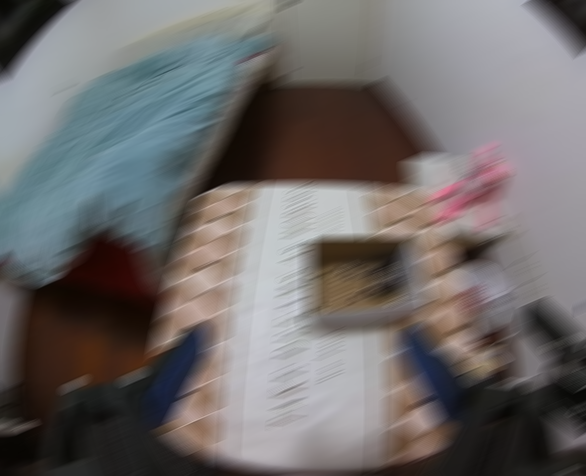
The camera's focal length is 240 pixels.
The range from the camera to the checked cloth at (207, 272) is 43.9cm.
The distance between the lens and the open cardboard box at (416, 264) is 34.6cm.
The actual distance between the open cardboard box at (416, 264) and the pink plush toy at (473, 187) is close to 70.5cm.
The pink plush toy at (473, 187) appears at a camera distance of 75.4cm.
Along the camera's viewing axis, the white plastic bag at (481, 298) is 60.7cm out.
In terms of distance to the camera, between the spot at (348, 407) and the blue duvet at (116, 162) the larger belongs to the blue duvet at (116, 162).
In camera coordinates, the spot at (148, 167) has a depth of 45.0cm.
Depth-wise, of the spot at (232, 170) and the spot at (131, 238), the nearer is the spot at (131, 238).
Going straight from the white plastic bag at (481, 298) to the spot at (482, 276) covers 13.6cm.
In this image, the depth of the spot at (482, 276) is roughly 69.6cm.
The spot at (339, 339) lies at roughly 35.6cm from the camera.
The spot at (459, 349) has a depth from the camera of 31.7cm.
